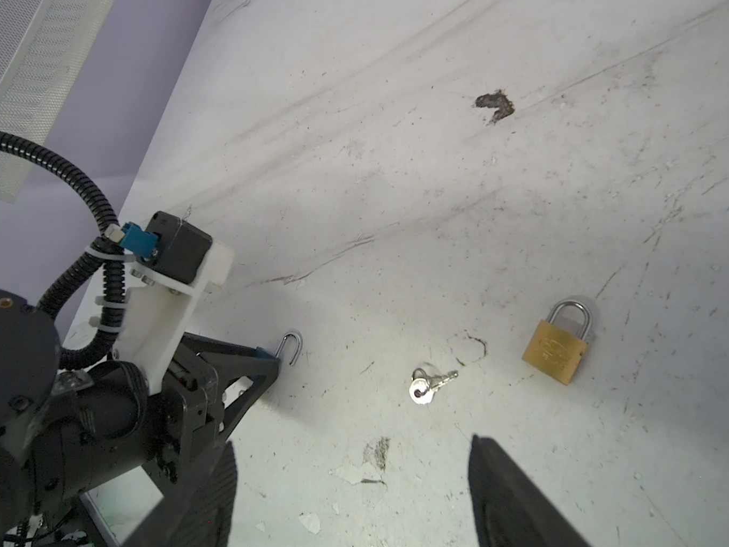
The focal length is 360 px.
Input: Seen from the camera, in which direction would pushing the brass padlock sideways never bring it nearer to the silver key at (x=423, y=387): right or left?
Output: right
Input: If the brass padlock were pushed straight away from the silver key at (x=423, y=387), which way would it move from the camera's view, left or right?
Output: right
